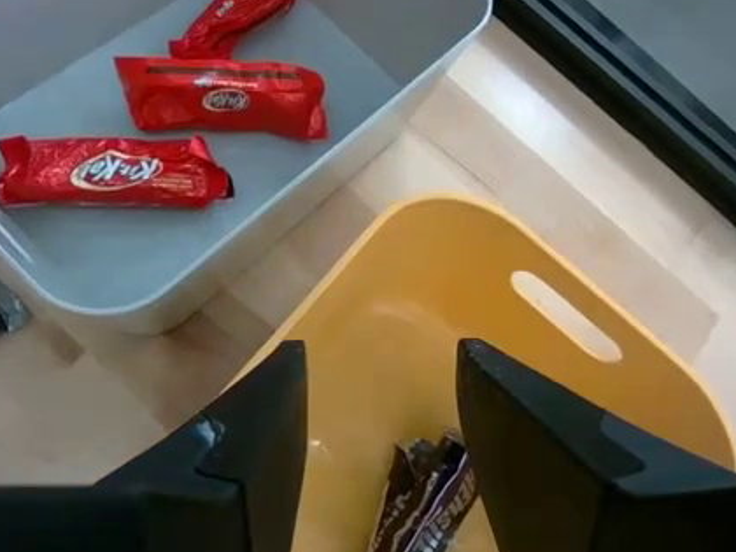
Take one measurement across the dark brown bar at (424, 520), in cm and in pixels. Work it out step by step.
True span ≈ 2.8 cm
Edge pixels: (383, 506), (456, 532)
Span in the image = √((456 - 383)² + (532 - 506)²) = 77 px
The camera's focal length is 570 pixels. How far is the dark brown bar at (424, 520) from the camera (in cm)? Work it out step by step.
Distance = focal length · true span / span in the image = 570 · 2.8 / 77 = 20.7 cm
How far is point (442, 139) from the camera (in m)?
0.29
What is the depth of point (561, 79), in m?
0.31
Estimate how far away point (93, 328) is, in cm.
23.0
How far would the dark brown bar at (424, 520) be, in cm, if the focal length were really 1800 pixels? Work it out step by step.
Distance = focal length · true span / span in the image = 1800 · 2.8 / 77 = 65.5 cm
